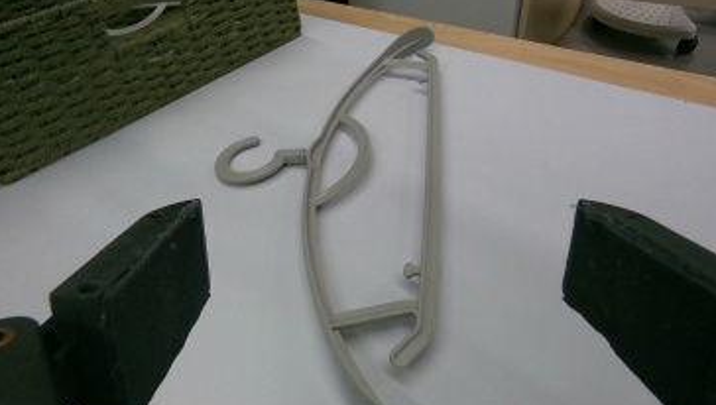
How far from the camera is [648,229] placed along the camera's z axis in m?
0.081

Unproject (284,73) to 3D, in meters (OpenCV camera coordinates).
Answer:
(-0.084, -0.146, 0.480)

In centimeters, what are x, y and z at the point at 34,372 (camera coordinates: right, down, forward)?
(-4.0, 2.1, 5.2)

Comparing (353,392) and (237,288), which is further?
(237,288)

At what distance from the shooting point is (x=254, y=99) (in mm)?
445

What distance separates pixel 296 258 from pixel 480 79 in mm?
268

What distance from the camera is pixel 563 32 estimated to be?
1729mm

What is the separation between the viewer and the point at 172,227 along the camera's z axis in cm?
8.1

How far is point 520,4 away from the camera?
1.388 m

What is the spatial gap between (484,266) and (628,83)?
0.952 ft

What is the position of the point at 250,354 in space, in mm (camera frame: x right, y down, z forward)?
(-60, 85, 238)

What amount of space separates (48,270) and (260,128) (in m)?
0.204

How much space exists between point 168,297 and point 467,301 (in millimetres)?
200

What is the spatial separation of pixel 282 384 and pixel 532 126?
0.280m

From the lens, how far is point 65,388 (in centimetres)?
6.1

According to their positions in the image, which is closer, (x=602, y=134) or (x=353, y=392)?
(x=353, y=392)

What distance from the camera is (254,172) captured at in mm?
347

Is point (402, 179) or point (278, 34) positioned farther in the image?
point (278, 34)

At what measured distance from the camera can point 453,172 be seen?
330 mm

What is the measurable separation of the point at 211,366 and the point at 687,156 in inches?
13.97

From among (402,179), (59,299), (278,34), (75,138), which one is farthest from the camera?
(278,34)

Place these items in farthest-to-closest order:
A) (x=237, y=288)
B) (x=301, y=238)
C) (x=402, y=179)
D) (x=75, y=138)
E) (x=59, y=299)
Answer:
(x=75, y=138) > (x=402, y=179) > (x=301, y=238) > (x=237, y=288) > (x=59, y=299)

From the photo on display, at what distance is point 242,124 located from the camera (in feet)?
1.350
